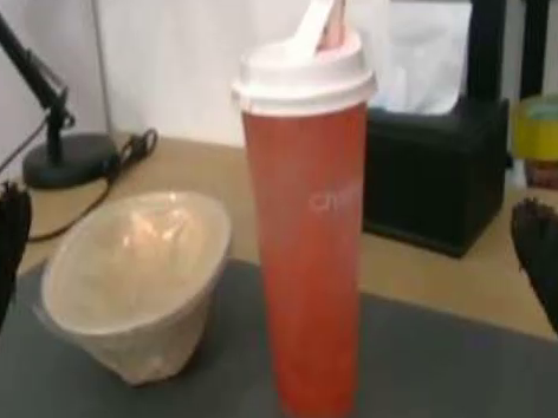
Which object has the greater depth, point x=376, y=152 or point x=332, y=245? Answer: Point x=376, y=152
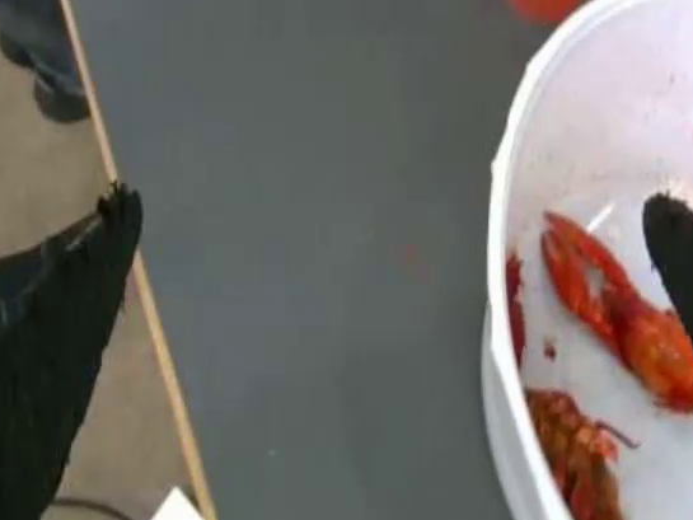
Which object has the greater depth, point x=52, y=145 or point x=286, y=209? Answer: Point x=52, y=145
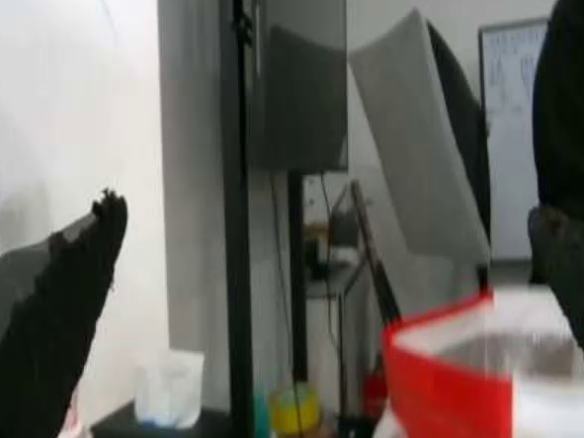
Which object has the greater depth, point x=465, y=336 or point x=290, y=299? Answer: Point x=290, y=299
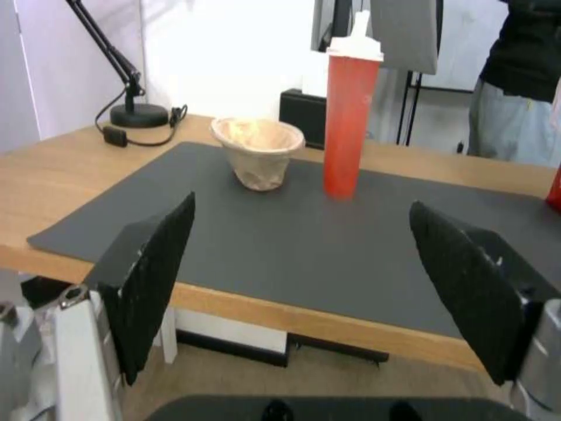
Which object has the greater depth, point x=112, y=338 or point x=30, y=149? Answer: Point x=30, y=149
